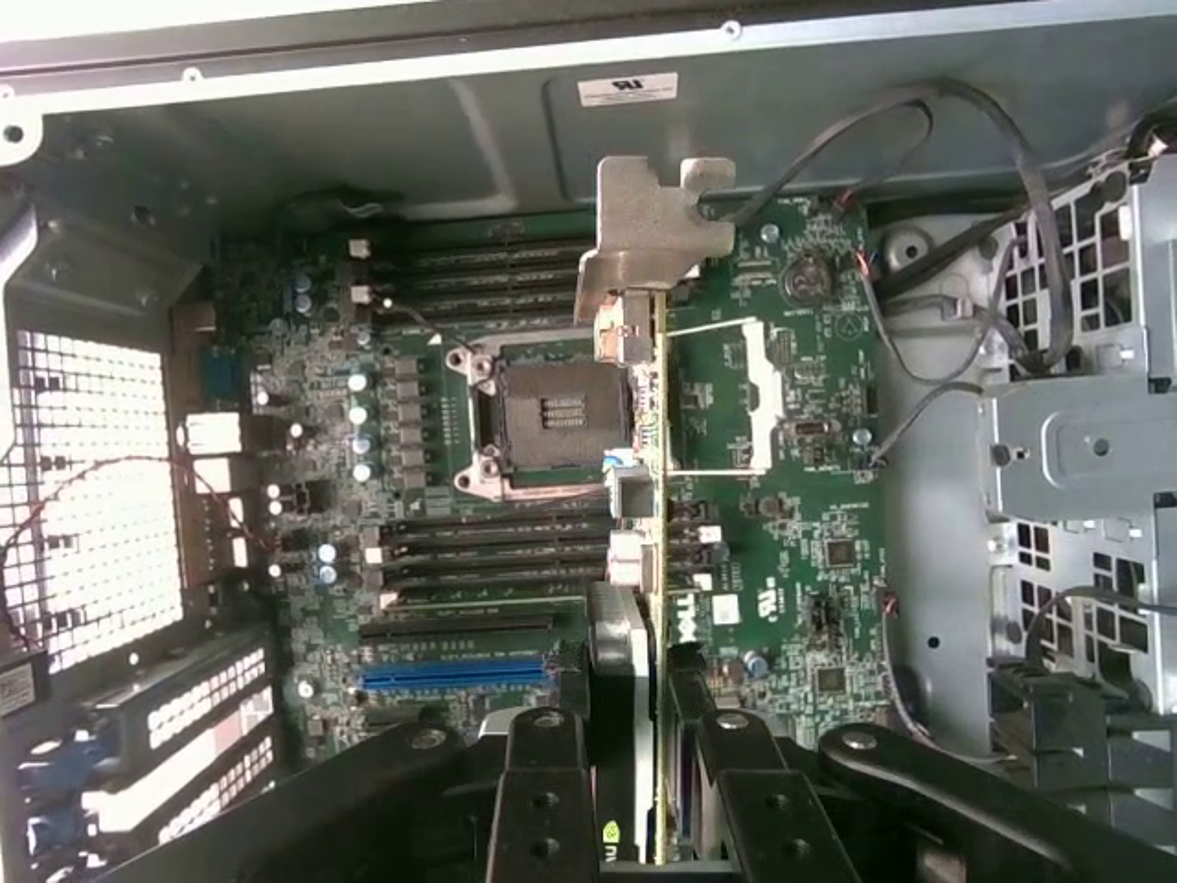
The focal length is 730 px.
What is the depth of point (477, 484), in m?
0.332
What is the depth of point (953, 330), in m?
0.340
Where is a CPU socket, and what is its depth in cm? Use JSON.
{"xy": [545, 414], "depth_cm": 33.0}
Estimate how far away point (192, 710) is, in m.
0.271
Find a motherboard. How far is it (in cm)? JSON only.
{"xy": [460, 455], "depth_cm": 33.4}
